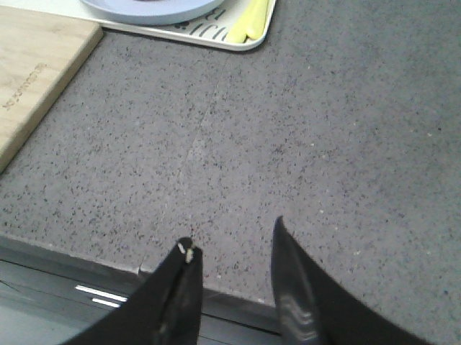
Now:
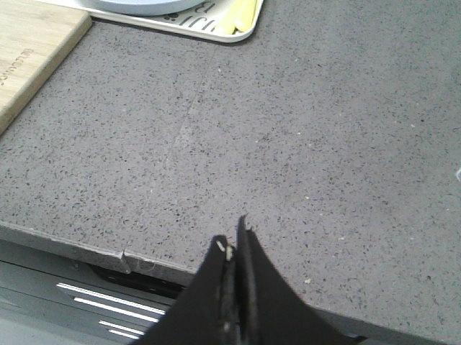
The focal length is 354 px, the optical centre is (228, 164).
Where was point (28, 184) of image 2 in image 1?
[46, 200]
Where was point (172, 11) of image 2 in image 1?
[182, 20]
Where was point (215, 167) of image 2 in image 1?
[228, 180]
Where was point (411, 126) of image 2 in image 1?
[428, 135]
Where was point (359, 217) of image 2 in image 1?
[374, 231]
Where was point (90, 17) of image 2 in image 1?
[101, 28]
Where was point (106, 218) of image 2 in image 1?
[122, 233]
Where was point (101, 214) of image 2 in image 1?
[117, 230]
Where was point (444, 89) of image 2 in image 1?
out of view
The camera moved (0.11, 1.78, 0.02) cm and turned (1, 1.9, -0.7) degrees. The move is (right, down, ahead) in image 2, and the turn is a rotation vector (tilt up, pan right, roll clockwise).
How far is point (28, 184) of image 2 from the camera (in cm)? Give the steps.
In image 1: (46, 200)
Lens distortion: small
With the camera's turn undone = (46, 200) rotated by (-1, -1.9, 0.7) degrees = (30, 205)
Disparity in y = 205 - 184 = 21 px
Pixels from centre = 205 - 164 = 41 px
Depth = (focal length * move down - pixels from centre * move ahead) / disparity = (354 * 1.78 - 41 * 0.02) / 21 = (630.12 - 0.82) / 21 = 629.3 / 21 = 30.0 cm
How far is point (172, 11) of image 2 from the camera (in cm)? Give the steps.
In image 1: (182, 20)
Lens distortion: small
With the camera's turn undone = (182, 20) rotated by (-1, -1.9, 0.7) degrees = (172, 26)
Disparity in y = 26 - 11 = 15 px
Pixels from centre = 26 - 164 = -138 px
Depth = (focal length * move down - pixels from centre * move ahead) / disparity = (354 * 1.78 - (-138) * 0.02) / 15 = (630.12 - (-2.76)) / 15 = 632.88 / 15 = 42.2 cm
